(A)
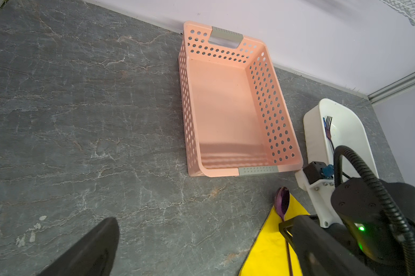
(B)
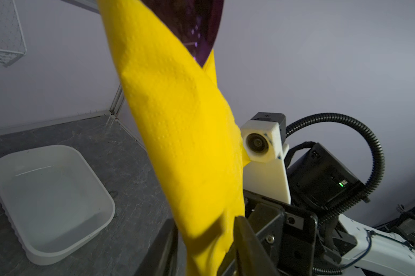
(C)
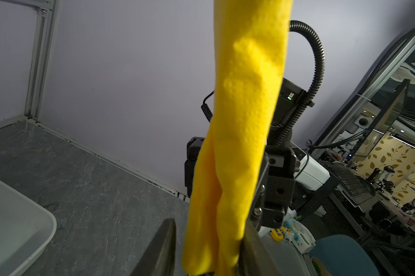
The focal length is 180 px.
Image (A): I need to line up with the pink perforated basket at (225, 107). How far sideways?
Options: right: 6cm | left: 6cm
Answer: right: 6cm
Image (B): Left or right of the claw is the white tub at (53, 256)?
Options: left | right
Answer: left
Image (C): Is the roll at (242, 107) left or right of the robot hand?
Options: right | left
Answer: right
